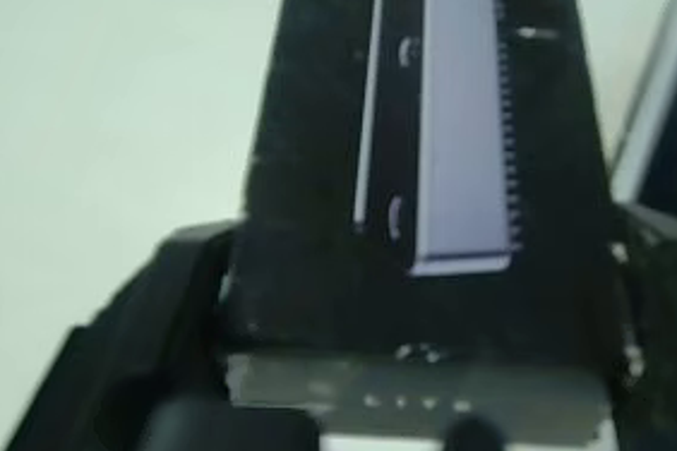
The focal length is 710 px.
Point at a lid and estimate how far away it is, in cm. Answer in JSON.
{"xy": [423, 118], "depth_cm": 11.2}
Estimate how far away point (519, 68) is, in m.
0.119
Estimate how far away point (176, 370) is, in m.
0.079
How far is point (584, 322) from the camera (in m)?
0.094
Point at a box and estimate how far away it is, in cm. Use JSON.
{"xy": [649, 109], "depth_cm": 24.2}
